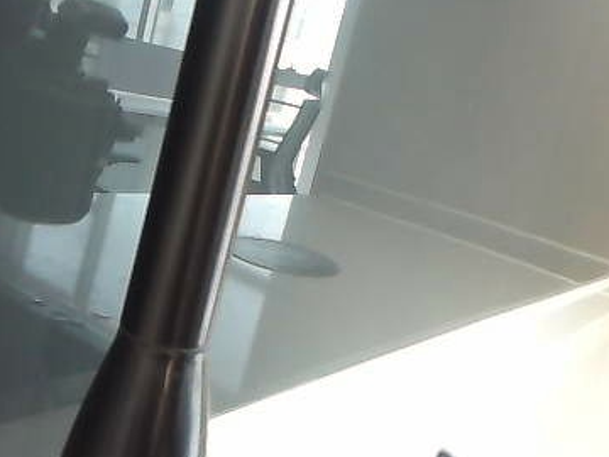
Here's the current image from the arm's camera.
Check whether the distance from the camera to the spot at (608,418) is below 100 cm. Yes
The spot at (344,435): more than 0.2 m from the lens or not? Yes
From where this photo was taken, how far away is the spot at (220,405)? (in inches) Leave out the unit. 15.3
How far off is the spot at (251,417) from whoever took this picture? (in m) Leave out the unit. 0.393
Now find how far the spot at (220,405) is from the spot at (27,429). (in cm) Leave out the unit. 12.4
